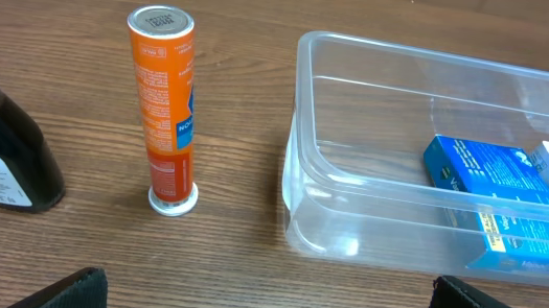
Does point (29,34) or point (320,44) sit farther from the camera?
Point (29,34) is farther.

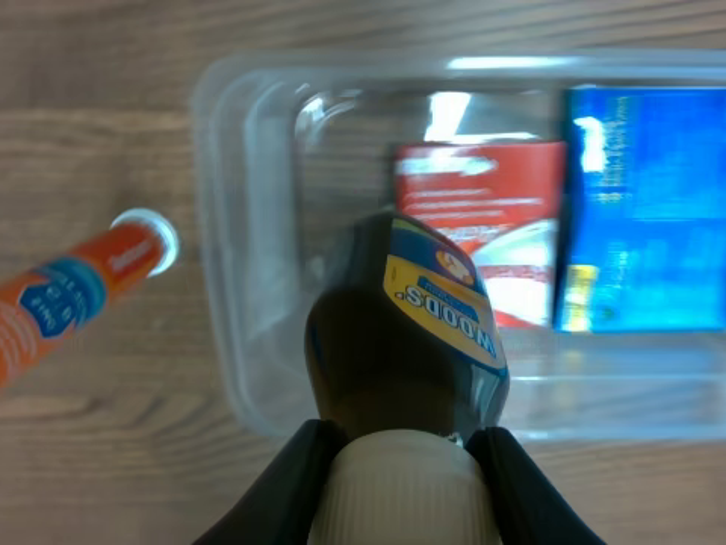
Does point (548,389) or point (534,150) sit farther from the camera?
Point (548,389) is farther.

